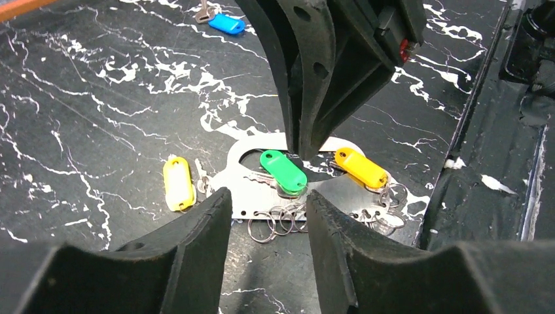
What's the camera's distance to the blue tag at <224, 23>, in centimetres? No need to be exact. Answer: It's roughly 33 cm from the lens.
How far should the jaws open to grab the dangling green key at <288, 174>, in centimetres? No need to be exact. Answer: I'd say 2 cm.
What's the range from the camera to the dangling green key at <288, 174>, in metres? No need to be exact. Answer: About 0.24 m from the camera.
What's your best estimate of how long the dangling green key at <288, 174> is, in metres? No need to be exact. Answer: 0.05 m, roughly.
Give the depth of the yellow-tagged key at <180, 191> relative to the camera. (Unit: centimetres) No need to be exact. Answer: Roughly 23 cm.
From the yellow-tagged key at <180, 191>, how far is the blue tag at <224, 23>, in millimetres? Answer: About 209 mm apart.
